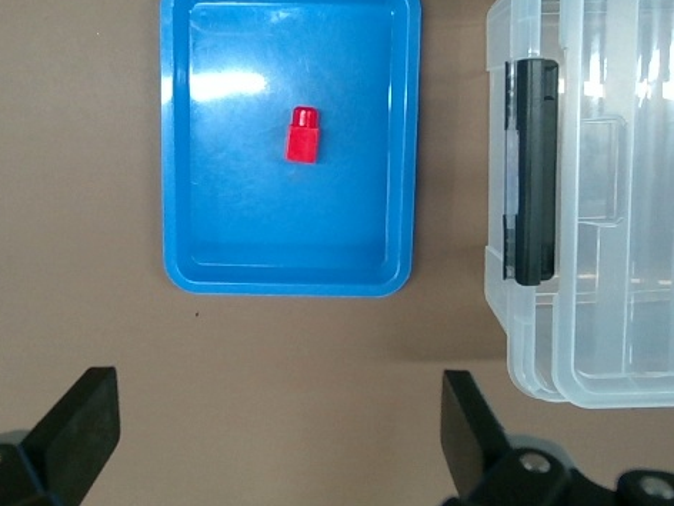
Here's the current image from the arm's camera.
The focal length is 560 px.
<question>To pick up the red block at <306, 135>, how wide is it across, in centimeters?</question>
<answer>3.5cm</answer>
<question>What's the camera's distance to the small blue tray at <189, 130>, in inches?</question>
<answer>23.5in</answer>
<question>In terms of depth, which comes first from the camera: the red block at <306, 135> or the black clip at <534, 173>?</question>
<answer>the black clip</answer>
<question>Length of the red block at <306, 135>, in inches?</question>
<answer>2.3in</answer>
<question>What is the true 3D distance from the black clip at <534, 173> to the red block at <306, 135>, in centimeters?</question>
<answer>23.0cm</answer>
